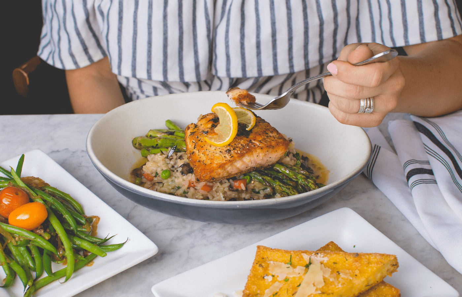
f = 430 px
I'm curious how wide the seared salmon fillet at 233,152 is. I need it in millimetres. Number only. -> 58
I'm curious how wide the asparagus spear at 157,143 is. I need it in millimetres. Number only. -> 10
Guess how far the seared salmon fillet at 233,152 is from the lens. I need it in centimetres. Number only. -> 38.6
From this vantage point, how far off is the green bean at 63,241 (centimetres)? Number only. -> 34.3
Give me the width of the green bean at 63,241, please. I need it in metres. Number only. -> 0.007
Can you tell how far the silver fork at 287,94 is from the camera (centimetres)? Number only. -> 42.4
